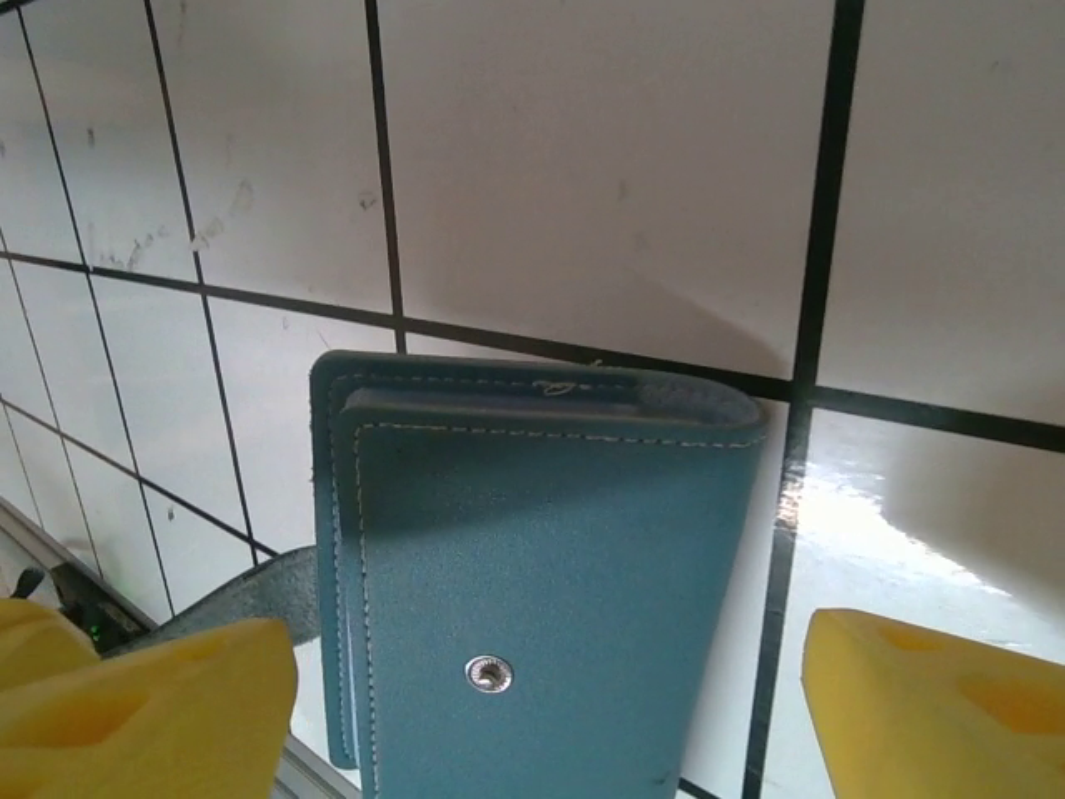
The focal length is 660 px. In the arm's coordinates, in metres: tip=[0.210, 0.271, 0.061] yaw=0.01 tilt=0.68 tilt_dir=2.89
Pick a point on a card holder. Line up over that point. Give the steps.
Card holder: pixel (549, 568)
Spot straight below the gripper: (638, 571)
Offset right in the image ~ -0.012 m
Offset up in the image ~ 0.000 m
Image right, in the arm's axes = (cos(yaw), sin(yaw)) = (cos(0.01), sin(0.01)) = (1.000, 0.010)
Image up, in the arm's axes = (-sin(yaw), cos(yaw)) = (-0.010, 1.000)
Move = offset right * image right + offset up * image up = -0.012 * (1.000, 0.010) + 0.000 * (-0.010, 1.000) = (-0.012, 0.000) m
New position = tip + move = (0.210, 0.271) + (-0.012, 0.000) = (0.198, 0.271) m
Length of the move = sqrt((-0.012)**2 + 0.000**2) = 0.012 m
Already lined up (within 0.02 m)? 0.012 < 0.02, so yes
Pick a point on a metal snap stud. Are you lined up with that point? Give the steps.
Metal snap stud: pixel (486, 674)
Spot straight below the gripper: (638, 571)
Offset right in the image ~ -0.024 m
Offset up in the image ~ -0.025 m
Image right, in the arm's axes = (cos(yaw), sin(yaw)) = (cos(0.01), sin(0.01)) = (1.000, 0.010)
Image up, in the arm's axes = (-sin(yaw), cos(yaw)) = (-0.010, 1.000)
Move = offset right * image right + offset up * image up = -0.024 * (1.000, 0.010) + (-0.025) * (-0.010, 1.000) = (-0.024, -0.025) m
New position = tip + move = (0.210, 0.271) + (-0.024, -0.025) = (0.186, 0.246) m
Length of the move = sqrt((-0.024)**2 + (-0.025)**2) = 0.035 m
Lined up (within 0.02 m)? 0.035 >= 0.02, so no
